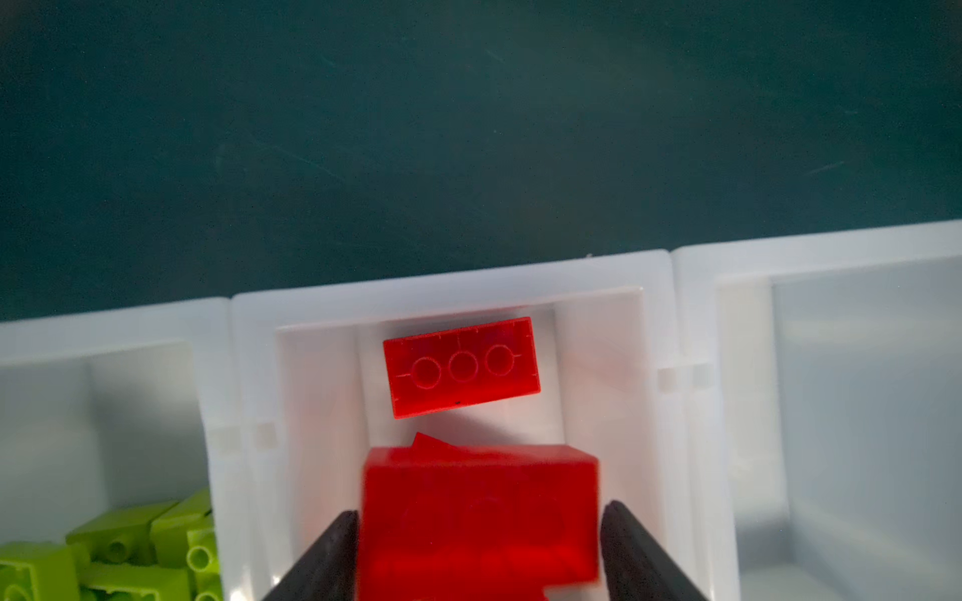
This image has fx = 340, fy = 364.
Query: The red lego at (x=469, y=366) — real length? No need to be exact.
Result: 62mm.
